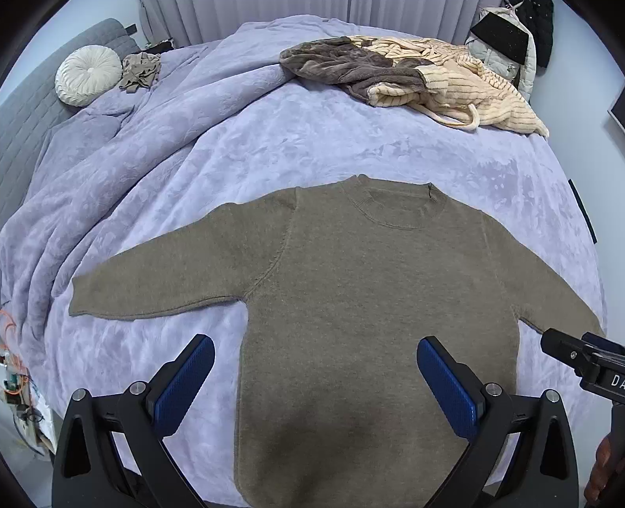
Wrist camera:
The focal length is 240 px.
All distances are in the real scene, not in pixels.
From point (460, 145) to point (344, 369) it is 446 millimeters.
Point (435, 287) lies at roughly 240 millimeters from the camera.
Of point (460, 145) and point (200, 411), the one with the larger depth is point (460, 145).
